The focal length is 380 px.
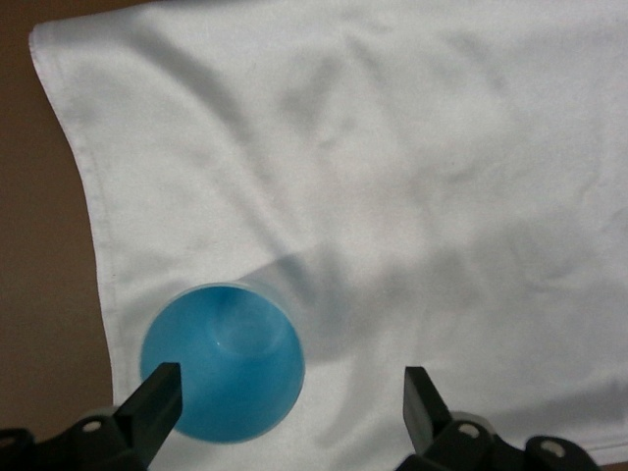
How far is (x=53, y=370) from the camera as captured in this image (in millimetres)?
255

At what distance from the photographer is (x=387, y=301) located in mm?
257

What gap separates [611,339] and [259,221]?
25.5 cm

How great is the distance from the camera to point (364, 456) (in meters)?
0.252

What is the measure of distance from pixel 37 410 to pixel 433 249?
0.289m

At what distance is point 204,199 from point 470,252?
0.184 meters

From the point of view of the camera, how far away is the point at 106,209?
0.254 metres

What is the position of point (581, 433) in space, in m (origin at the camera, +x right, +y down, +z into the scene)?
(0.180, 0.132, 0.257)

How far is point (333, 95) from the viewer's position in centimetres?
25.6

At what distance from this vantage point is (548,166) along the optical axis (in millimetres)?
261

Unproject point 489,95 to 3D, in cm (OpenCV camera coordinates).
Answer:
(11.8, -9.9, 25.9)

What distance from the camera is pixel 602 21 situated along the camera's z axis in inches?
10.23

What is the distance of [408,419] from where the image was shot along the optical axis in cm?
14.2

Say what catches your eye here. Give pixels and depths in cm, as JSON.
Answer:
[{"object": "blue cup", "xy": [223, 362], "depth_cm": 24.6}]

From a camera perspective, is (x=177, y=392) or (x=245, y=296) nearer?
(x=177, y=392)

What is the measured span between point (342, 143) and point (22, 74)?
0.722ft

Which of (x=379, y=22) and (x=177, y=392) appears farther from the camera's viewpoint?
(x=379, y=22)
